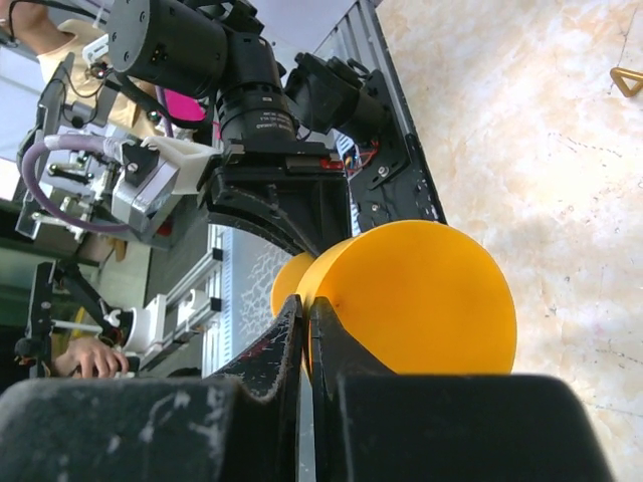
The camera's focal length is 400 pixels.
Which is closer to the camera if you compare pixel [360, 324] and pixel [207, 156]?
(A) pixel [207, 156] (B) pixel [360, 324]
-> (B)
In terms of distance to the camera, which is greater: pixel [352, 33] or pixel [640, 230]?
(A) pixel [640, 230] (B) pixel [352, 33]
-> (B)
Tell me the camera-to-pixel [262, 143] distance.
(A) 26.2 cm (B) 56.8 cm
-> (A)
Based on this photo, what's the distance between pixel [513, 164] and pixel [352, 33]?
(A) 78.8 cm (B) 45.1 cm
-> (B)
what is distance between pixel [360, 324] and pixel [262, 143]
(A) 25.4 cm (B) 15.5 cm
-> (B)
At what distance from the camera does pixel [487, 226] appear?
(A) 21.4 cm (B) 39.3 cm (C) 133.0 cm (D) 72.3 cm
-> (B)
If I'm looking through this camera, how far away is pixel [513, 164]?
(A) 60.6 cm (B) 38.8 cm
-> (B)
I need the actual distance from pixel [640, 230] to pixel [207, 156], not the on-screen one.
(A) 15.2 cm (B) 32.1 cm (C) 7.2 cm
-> (B)
